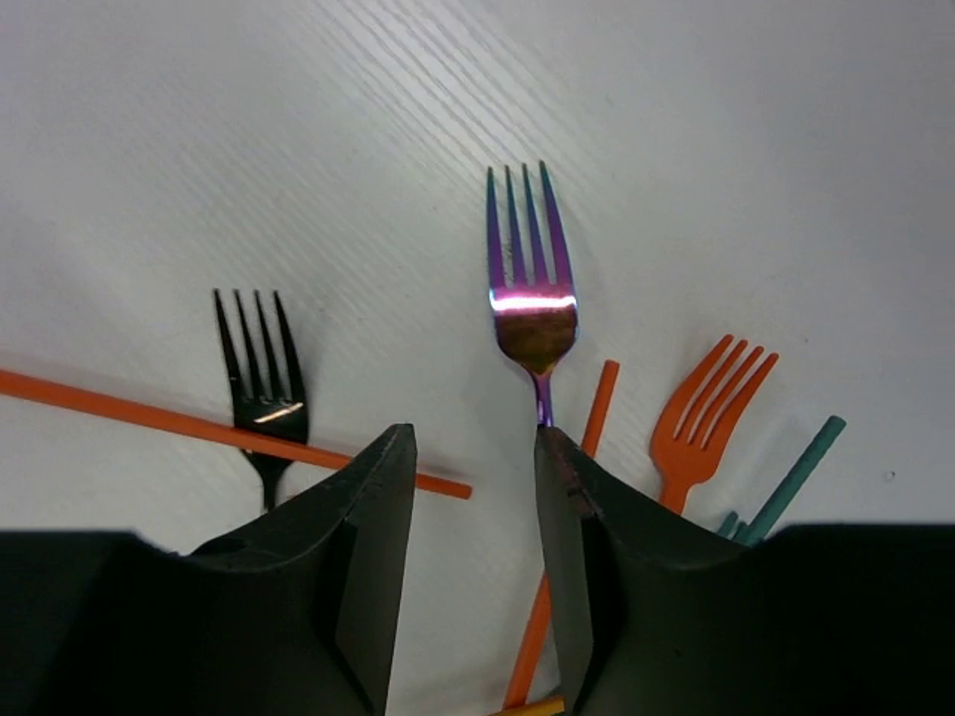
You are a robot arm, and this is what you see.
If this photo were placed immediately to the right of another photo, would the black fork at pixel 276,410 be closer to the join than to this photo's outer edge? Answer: Yes.
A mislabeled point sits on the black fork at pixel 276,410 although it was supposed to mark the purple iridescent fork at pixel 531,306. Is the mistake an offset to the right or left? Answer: Left.
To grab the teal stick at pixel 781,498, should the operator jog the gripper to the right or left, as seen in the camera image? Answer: Right.
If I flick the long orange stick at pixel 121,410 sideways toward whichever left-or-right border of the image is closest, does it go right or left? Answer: Left.
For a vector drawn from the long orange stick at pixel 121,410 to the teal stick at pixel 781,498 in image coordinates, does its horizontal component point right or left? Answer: Right.
